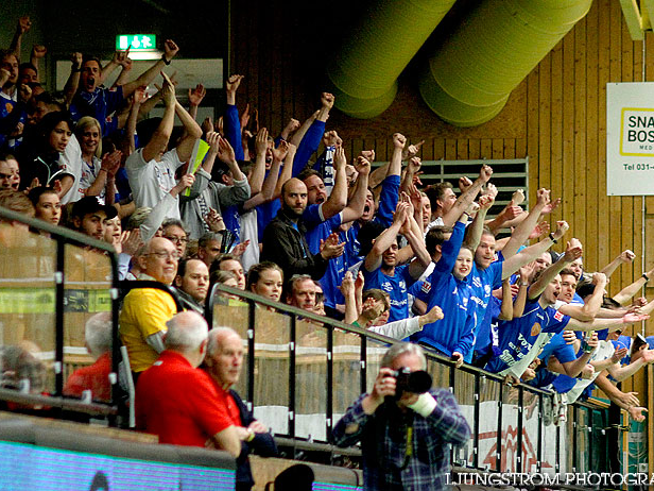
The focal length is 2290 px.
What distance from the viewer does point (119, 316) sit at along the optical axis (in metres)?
10.1

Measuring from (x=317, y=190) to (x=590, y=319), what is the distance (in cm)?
472

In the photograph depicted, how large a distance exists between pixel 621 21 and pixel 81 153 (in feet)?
46.1

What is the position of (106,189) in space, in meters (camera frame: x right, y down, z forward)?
(-1.54, -0.39, 16.05)

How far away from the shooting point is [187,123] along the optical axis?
17236 millimetres

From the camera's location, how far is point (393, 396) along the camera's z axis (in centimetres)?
888

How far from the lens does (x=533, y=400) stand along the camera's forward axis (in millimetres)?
20684

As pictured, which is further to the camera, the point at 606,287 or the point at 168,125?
the point at 606,287

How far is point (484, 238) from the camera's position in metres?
18.3

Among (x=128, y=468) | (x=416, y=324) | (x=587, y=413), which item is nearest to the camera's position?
(x=128, y=468)

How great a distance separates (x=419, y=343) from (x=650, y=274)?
10.4 m

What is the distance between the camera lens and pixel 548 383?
2331 cm

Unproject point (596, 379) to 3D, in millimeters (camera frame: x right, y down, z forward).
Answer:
(2992, 1493, 25494)

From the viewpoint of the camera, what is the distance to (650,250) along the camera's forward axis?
28.6 meters

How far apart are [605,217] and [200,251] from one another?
15.2 meters

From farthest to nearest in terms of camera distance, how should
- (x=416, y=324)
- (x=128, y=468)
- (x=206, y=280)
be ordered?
1. (x=416, y=324)
2. (x=206, y=280)
3. (x=128, y=468)

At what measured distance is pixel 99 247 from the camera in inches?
378

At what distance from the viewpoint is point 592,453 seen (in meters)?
25.3

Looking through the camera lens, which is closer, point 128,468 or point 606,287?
point 128,468

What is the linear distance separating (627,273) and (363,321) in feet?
43.9

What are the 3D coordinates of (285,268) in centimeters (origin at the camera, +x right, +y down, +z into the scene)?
(-29, 16, 1591)

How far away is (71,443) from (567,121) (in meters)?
21.7
